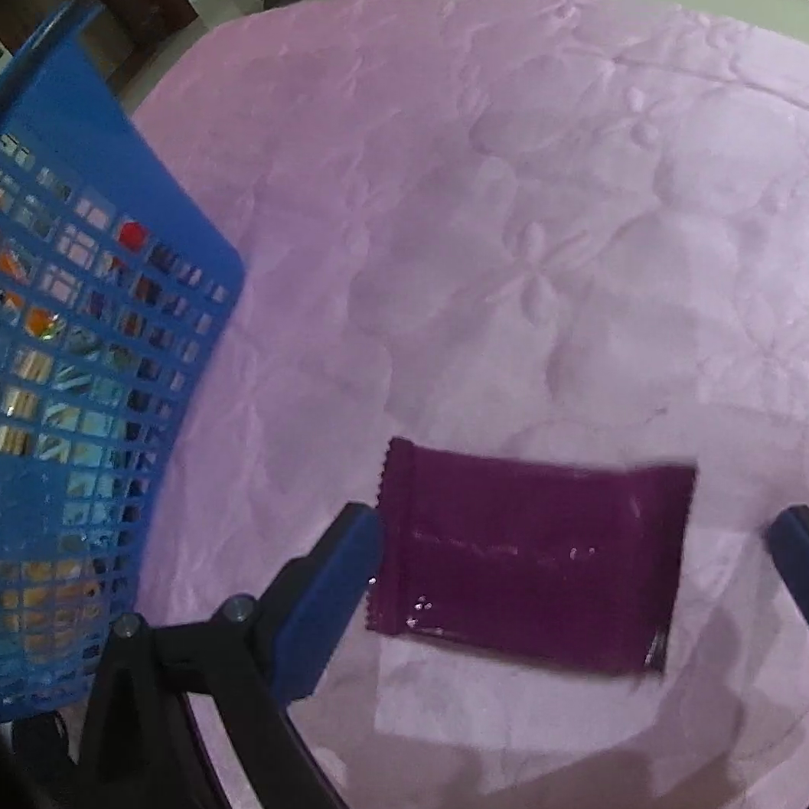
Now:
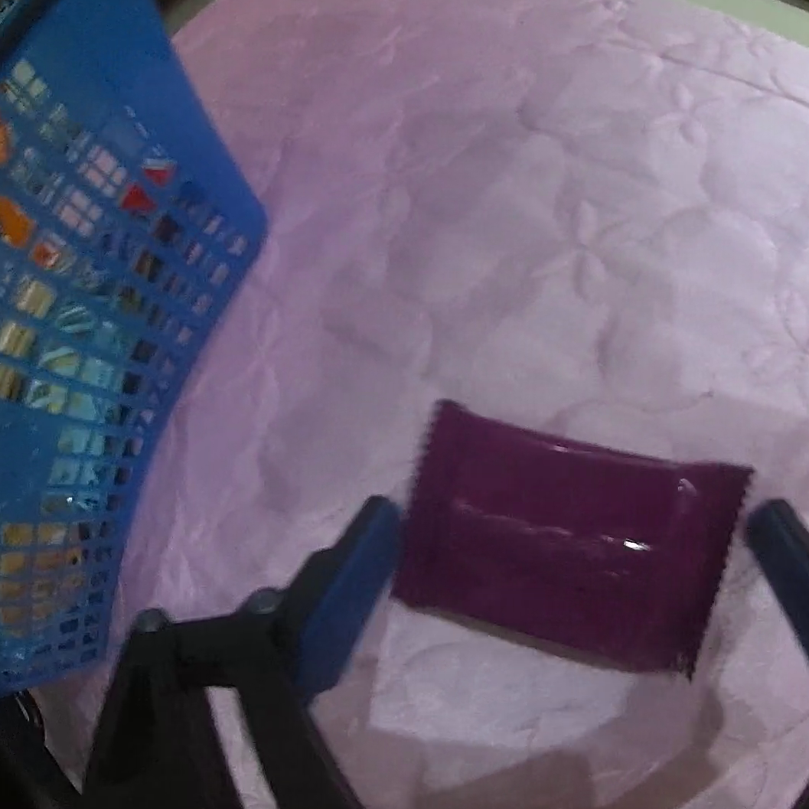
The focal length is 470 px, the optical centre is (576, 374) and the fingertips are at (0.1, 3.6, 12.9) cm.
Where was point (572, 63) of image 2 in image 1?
[525, 78]
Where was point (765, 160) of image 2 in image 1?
[724, 155]
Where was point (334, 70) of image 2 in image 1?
[302, 110]
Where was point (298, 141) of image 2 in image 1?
[270, 186]
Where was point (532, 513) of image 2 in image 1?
[486, 535]
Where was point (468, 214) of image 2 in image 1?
[424, 246]
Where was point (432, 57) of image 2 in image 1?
[392, 88]
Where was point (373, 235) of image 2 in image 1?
[338, 274]
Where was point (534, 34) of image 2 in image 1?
[488, 52]
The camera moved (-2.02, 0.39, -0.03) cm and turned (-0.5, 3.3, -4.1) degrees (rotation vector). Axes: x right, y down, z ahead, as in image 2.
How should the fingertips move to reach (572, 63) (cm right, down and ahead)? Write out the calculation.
In image 1: (525, 78)
Lens distortion: too large to triangulate
Estimated depth: about 16.0 cm
Right of the camera: about -0.1 cm
Down from the camera: about -12.6 cm
From the fingertips = (right, down, depth) - fingertips = (-0.1, -12.6, 16.0) - (0.1, 3.6, 12.9) = (-0.2, -16.2, 3.1) cm
Between the fingers? no
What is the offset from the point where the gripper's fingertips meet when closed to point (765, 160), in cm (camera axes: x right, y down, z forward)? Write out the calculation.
In image 1: (724, 155)
Lens distortion: too large to triangulate
Estimated depth: about 14.6 cm
Right of the camera: about 6.8 cm
Down from the camera: about -7.7 cm
From the fingertips = (right, down, depth) - fingertips = (6.8, -7.7, 14.6) - (0.1, 3.6, 12.9) = (6.7, -11.3, 1.7) cm
Between the fingers? no
